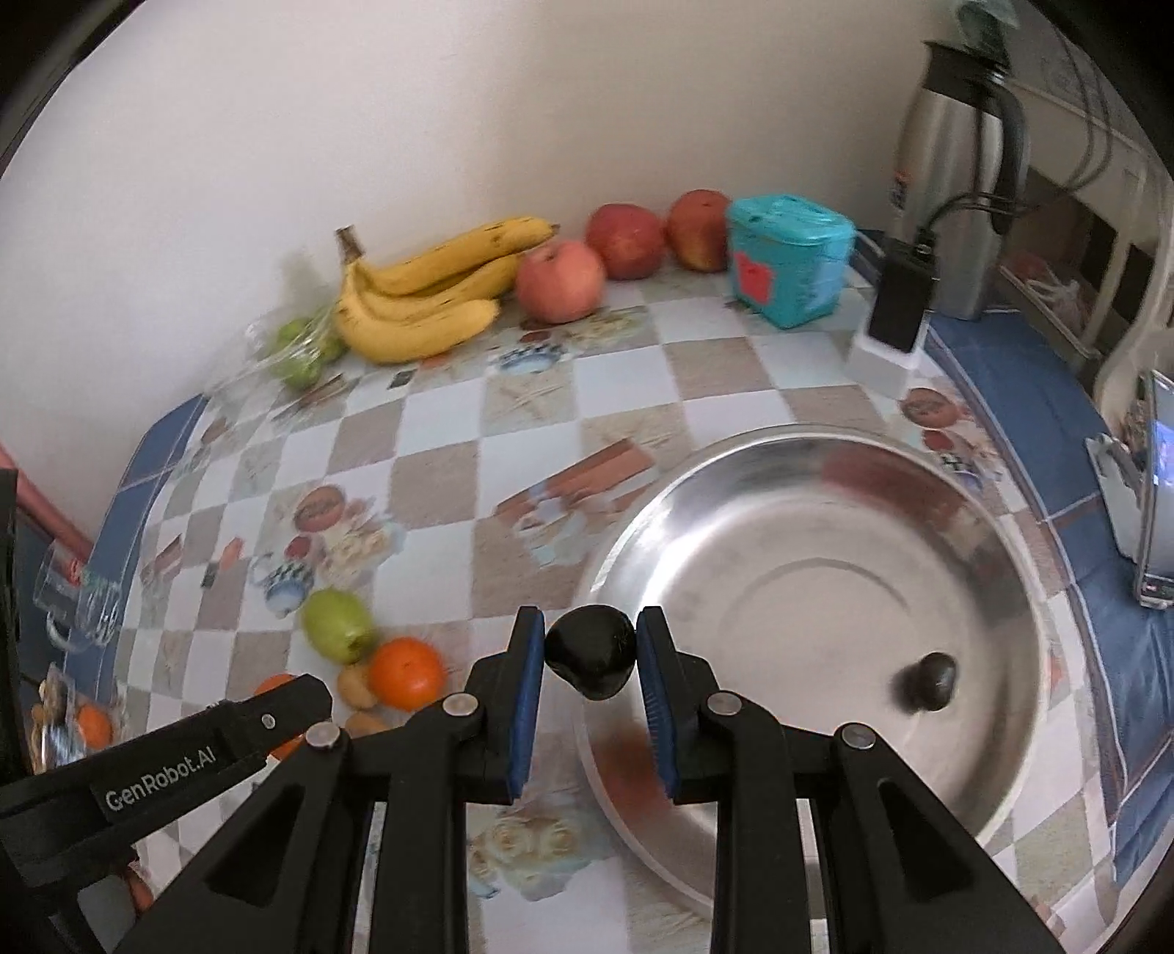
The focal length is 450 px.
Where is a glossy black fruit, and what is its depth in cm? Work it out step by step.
Pixel: (591, 652)
Opposite edges: (567, 682), (622, 612)
Size in the image = sqrt((622 - 567)**2 + (682 - 612)**2) = 89 px
Real size ~ 2.5 cm
Depth = focal length * real size / size in the image = 450 * 2.5 / 89 = 12.6 cm
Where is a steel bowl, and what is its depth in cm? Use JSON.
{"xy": [734, 470], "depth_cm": 21.3}
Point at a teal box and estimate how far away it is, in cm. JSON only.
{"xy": [789, 257], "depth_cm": 24.9}
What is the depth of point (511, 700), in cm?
8.0
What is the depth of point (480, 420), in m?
0.299
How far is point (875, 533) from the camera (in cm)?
20.2
